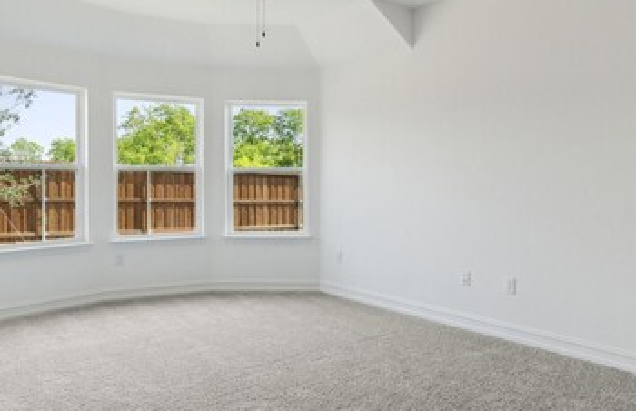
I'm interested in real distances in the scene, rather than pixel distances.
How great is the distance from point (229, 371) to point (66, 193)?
115 inches

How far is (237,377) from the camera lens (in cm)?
352

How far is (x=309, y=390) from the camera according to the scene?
329cm

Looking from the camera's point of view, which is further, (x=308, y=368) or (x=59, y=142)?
(x=59, y=142)

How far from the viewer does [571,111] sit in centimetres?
382

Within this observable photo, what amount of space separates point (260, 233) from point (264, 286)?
0.57 metres

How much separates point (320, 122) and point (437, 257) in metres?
2.12

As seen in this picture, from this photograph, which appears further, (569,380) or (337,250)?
(337,250)

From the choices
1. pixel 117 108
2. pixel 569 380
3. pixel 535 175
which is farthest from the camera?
pixel 117 108

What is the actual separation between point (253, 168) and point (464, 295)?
2772 mm

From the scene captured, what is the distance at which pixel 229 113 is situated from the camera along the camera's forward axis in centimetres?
619

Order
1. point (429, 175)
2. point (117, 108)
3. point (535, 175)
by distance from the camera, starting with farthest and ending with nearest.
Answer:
point (117, 108)
point (429, 175)
point (535, 175)

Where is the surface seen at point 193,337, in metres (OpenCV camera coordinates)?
(-0.95, 1.01, 4.42)

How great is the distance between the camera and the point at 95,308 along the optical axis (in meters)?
5.44

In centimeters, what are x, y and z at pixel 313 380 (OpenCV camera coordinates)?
(-2, 106, 343)

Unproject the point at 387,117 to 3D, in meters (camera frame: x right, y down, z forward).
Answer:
(0.68, -0.85, 5.29)

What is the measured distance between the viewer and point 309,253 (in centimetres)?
616

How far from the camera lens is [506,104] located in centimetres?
424

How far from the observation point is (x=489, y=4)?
4292mm

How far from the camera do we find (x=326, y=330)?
4.57 meters

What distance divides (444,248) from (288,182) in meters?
2.14

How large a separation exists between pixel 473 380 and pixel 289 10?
354 centimetres
